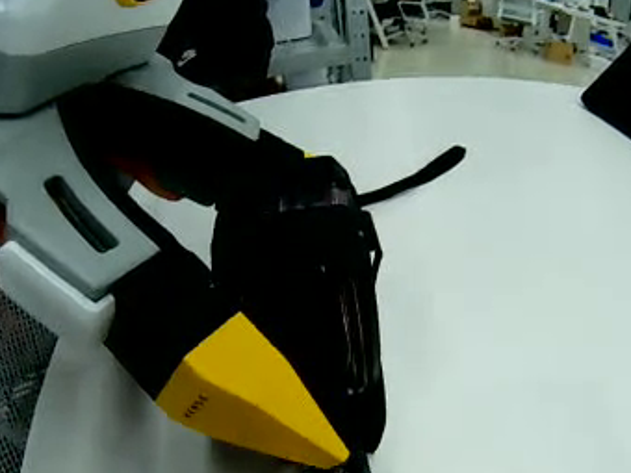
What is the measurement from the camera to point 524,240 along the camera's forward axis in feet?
0.658

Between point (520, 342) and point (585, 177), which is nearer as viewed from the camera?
point (520, 342)

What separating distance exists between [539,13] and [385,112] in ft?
13.688

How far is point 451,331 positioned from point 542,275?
0.064m

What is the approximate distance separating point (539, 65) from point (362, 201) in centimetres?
357.0

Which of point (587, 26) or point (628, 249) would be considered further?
point (587, 26)

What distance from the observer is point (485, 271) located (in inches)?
7.32

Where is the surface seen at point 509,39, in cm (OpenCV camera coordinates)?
(194.4, -219.5, 344.6)

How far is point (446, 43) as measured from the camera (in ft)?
11.293

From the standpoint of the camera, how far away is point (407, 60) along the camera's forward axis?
3023 millimetres

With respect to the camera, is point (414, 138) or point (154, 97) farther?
point (414, 138)

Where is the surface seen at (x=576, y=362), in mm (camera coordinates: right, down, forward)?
(114, 51, 138)

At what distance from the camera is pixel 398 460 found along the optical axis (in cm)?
12.2

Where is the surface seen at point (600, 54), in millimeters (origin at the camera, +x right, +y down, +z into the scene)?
(2899, -2144, 3075)

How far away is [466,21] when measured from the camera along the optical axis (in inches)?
153.45

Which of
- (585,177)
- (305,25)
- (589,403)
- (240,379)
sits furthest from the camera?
(305,25)

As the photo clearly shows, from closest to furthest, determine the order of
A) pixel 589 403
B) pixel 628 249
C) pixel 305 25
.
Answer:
pixel 589 403 < pixel 628 249 < pixel 305 25

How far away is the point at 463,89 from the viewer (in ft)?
1.304

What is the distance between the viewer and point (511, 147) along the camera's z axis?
0.282 metres

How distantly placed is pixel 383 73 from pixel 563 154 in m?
2.805

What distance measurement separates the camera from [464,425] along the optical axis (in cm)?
12.8

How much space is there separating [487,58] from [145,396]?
3.641 metres

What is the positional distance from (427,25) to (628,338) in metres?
4.671
